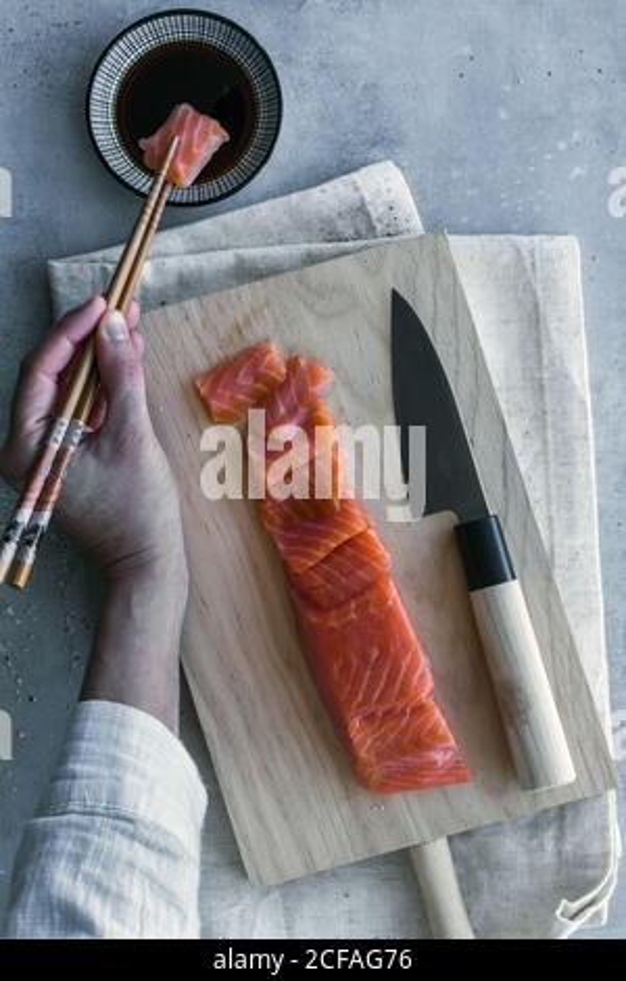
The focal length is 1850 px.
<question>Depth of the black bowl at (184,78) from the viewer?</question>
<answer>It's 1.01 meters away.</answer>
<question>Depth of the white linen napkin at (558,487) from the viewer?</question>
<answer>It's 1.03 meters away.</answer>
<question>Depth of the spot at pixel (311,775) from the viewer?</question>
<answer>It's 0.99 meters away.</answer>
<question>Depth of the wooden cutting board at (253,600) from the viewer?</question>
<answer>It's 1.00 meters away.</answer>
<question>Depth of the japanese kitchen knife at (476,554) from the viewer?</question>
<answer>It's 0.97 meters away.</answer>
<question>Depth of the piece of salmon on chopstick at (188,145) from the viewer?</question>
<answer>It's 0.99 meters away.</answer>
